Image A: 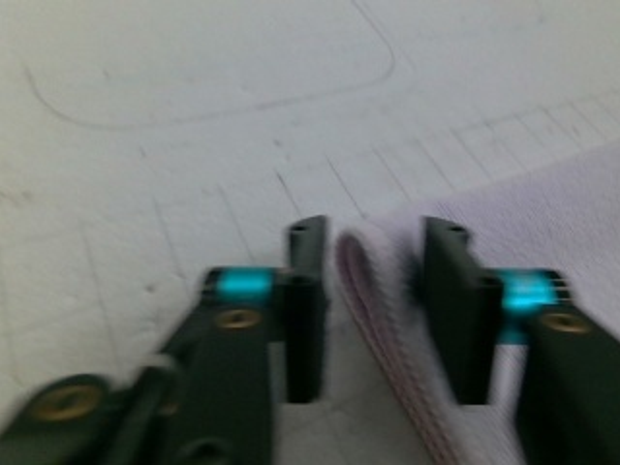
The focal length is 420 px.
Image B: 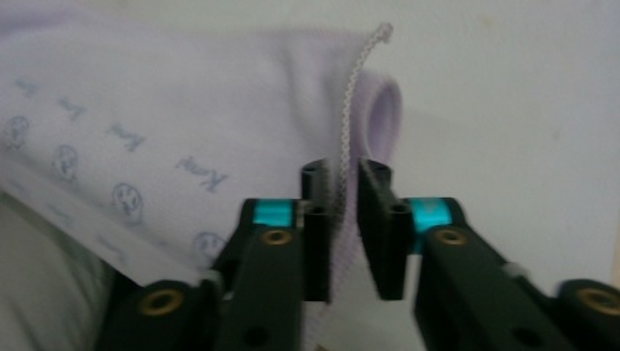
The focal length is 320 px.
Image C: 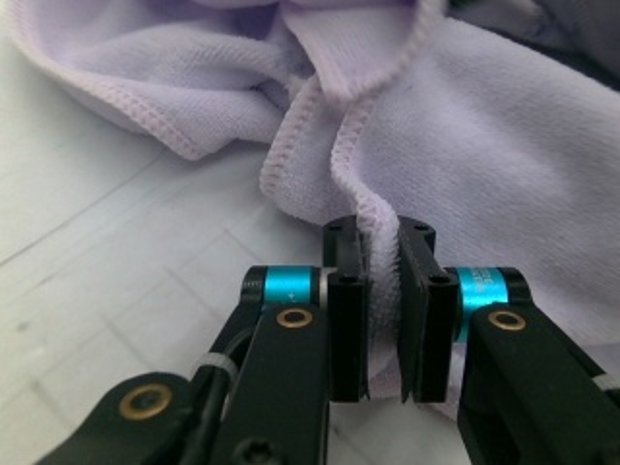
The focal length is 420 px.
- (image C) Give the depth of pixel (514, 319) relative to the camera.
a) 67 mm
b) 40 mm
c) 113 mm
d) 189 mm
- a
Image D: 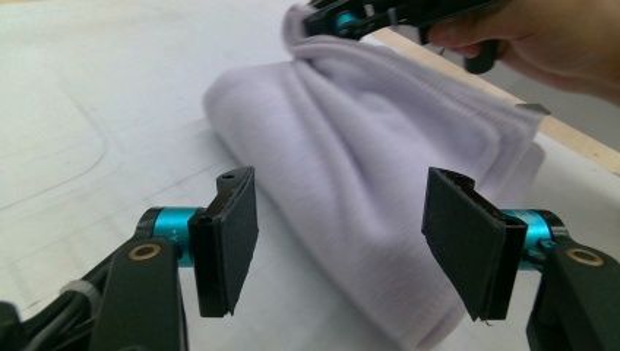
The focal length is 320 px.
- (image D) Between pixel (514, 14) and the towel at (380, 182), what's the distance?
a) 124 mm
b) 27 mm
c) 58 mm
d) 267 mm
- a
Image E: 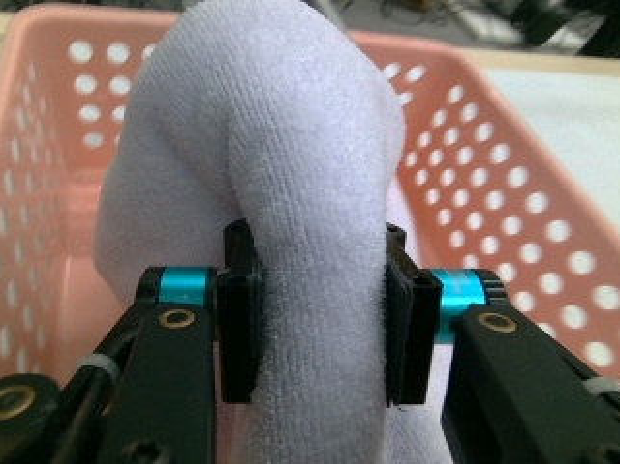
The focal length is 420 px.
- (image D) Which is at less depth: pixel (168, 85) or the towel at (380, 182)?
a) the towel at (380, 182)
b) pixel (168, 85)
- a
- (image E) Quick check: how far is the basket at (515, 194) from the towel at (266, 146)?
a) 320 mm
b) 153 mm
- b
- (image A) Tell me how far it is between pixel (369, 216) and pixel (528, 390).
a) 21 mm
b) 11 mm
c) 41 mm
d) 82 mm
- d
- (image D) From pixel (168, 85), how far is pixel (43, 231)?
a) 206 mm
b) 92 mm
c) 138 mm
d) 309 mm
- c
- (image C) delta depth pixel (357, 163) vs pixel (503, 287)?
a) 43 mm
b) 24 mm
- b
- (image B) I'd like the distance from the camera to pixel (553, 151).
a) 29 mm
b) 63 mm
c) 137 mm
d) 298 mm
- c
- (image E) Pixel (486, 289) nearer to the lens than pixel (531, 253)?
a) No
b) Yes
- b
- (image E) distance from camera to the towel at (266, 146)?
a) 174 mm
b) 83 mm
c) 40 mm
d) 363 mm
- b
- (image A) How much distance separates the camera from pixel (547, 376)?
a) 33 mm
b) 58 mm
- b
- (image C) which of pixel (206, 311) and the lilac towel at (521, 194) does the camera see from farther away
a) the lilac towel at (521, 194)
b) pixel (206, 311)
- b
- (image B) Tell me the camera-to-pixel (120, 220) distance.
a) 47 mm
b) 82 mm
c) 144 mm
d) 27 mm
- c
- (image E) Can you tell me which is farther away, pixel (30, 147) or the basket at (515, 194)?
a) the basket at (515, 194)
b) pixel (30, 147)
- a
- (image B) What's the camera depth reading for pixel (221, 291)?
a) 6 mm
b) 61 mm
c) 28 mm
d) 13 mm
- b
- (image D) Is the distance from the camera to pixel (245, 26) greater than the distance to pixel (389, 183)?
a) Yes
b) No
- a
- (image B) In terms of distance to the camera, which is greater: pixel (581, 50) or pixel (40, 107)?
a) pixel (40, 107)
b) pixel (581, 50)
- a
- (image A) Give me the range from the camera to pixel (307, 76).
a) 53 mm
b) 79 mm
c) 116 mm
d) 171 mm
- d
